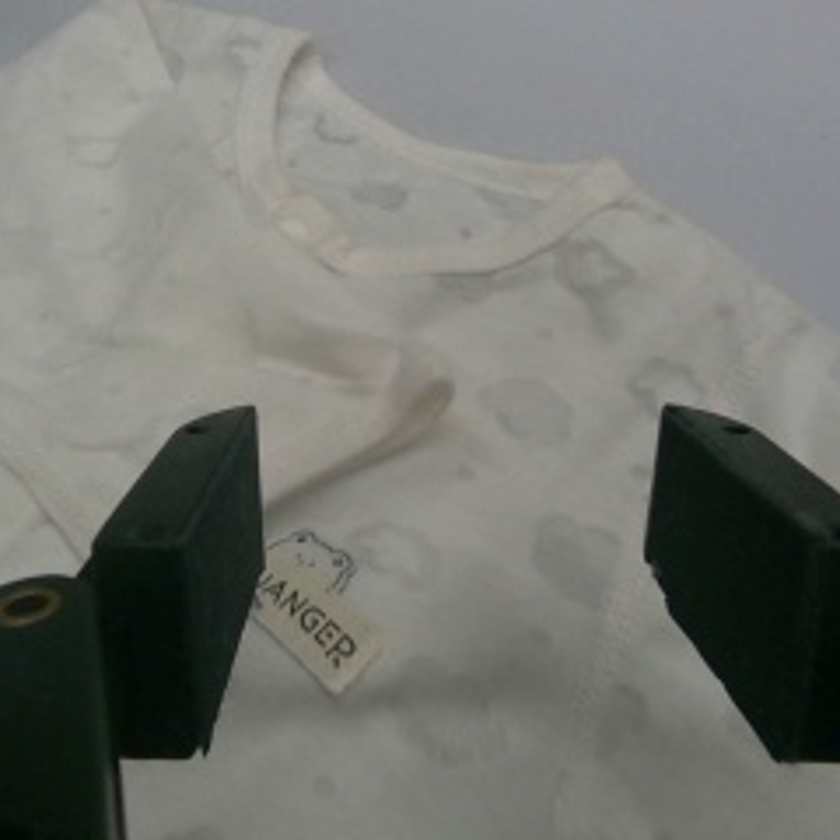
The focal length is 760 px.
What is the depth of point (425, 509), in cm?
15.0
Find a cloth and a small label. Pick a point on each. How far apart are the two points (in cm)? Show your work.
Cloth: at (145, 239), depth ≈ 19.1 cm
Small label: at (309, 617), depth ≈ 13.3 cm
Difference in the image plane ≈ 9.3 cm
Depth difference = 19.1 − 13.3 = 5.8 cm
Distance = √(difference in the image plane² + depth difference²) = √(9.3² + 5.8²) = 11.0 cm
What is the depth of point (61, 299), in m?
0.18
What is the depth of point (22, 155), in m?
0.20
